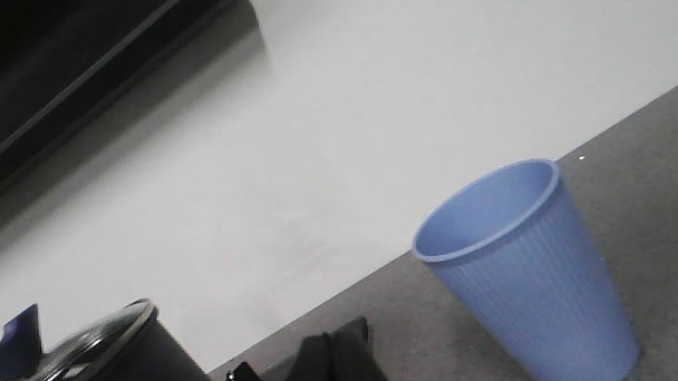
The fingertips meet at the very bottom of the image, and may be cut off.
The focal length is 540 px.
Query: Which way should the end effector shift to line up with the pale blue ribbed cup near [509, 242], left or right?
Result: right
